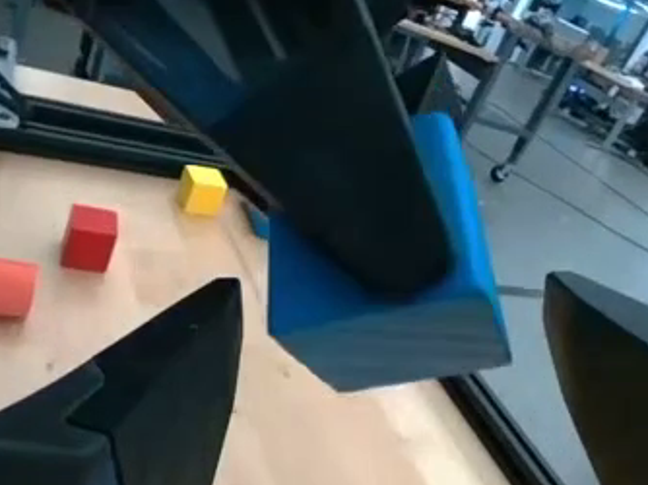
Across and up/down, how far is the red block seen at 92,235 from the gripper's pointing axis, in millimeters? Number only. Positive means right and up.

-158, -109

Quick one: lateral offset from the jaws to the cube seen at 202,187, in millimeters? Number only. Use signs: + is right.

-111

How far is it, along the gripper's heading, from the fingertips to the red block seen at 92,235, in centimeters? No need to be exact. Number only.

26

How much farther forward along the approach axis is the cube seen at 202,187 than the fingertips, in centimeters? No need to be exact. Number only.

38

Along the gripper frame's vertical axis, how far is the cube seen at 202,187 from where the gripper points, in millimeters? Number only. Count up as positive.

-120

